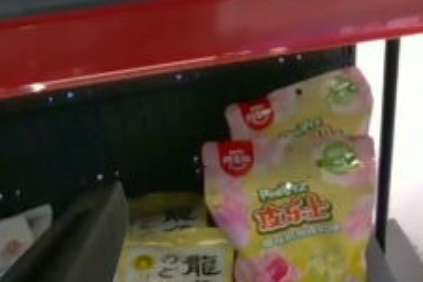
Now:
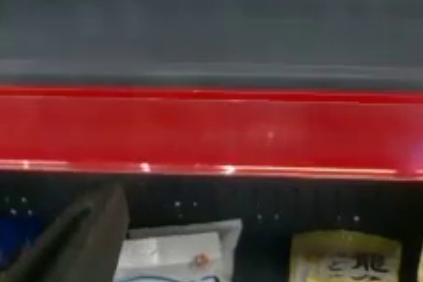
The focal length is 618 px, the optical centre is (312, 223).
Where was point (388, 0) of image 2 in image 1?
out of view
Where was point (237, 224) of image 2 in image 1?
[47, 209]
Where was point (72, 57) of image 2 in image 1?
out of view
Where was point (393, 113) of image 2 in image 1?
[88, 25]
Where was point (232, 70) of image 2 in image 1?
out of view
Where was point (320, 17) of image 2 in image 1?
out of view
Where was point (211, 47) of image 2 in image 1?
out of view
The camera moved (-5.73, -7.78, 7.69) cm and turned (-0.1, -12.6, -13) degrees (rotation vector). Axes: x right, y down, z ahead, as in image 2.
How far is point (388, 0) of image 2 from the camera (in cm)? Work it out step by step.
Match in image 1: out of view, so can't triangulate
Depth by eye ≈ 34.4 cm
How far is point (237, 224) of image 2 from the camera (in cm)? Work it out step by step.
Match in image 1: (47, 209)
Lens distortion: small
With the camera's turn undone = (47, 209) rotated by (0.1, 12.6, 13) degrees = (204, 168)
Disparity in y = 168 - 224 = -56 px
Pixels from centre = 168 - 223 = -55 px
Depth = (focal length · move down - pixels from centre · move ahead) / disparity = (618 · (-7.78) - (-55) · 7.69) / (-56) = (-4808.04 - (-422.95)) / (-56) = -4385.09 / (-56) = 78.3 cm
